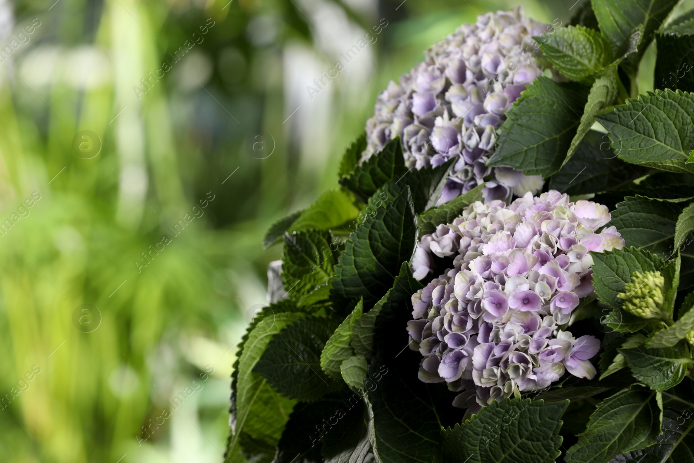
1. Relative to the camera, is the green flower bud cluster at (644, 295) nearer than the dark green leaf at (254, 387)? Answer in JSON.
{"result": true}
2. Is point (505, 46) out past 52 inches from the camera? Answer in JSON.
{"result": false}
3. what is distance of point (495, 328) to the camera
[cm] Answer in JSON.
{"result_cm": 49.5}
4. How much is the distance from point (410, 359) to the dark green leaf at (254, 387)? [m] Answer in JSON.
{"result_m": 0.145}
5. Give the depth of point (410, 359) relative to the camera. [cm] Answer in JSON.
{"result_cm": 55.0}
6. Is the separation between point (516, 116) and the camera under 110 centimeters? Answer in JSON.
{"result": true}
